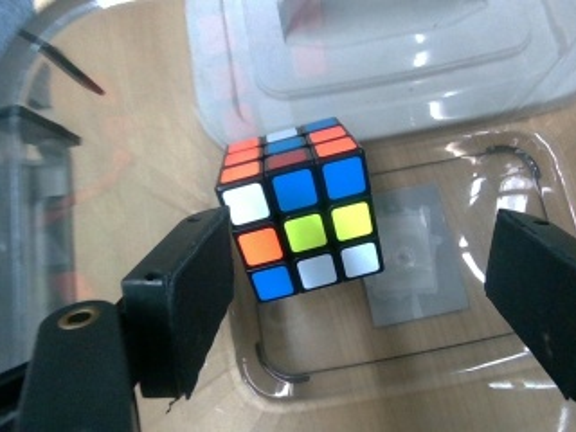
Roughly how far is the puzzle cube near column 301, row 211 from pixel column 414, row 333 in the actual scene?
10 centimetres
the depth at the puzzle cube near column 301, row 211?
15 centimetres
Range to pixel column 414, row 333?
20 centimetres
Would you say pixel column 148, row 114 sits under 30 centimetres away from the camera? Answer yes or no.
yes
Along the viewing direction, how far away is pixel column 231, row 404?
21 centimetres
